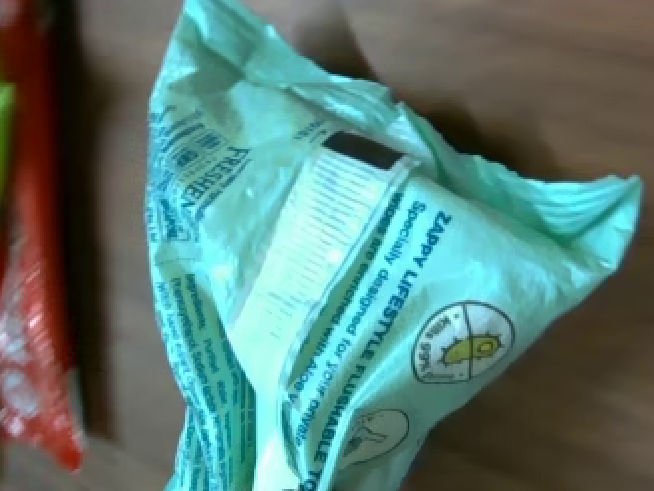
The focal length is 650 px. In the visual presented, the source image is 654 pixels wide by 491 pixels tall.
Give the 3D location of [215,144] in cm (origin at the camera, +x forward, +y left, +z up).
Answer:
(9.7, 1.7, 1.5)

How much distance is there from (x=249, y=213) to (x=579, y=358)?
63mm

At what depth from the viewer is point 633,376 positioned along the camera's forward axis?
108 mm

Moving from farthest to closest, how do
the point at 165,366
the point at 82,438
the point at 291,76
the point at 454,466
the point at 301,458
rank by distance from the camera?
the point at 82,438
the point at 165,366
the point at 454,466
the point at 291,76
the point at 301,458

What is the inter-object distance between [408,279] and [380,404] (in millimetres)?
18

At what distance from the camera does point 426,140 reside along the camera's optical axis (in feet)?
0.31

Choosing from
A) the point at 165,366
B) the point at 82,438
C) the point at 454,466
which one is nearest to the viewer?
the point at 454,466

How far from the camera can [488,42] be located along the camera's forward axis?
0.351 feet

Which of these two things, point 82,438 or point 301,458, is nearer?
point 301,458

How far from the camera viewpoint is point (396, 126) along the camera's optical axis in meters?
0.10

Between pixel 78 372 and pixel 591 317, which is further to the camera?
pixel 78 372

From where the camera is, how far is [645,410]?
4.25 inches

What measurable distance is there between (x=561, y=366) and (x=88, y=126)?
0.12 m

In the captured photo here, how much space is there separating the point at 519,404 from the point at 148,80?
101 mm

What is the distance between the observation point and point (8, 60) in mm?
145

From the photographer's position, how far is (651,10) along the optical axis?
0.10 meters

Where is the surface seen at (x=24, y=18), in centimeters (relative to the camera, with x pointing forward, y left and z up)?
(14.3, 6.7, 5.0)

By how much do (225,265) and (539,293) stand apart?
0.142 ft

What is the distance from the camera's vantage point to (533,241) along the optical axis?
0.08m

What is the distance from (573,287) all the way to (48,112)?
12.4cm

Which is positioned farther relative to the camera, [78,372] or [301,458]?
[78,372]

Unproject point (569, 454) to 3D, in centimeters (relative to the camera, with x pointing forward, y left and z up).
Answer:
(11.6, -4.4, -3.8)

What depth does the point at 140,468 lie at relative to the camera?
6.86 inches
